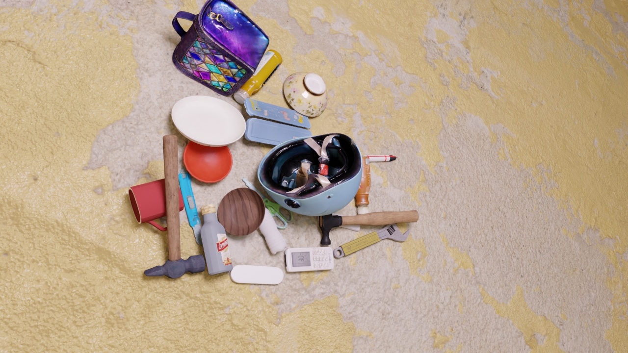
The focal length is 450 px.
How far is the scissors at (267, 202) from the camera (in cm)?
117.4
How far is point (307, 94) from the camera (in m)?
1.260
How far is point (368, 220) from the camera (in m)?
1.238
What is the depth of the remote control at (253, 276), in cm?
110.7
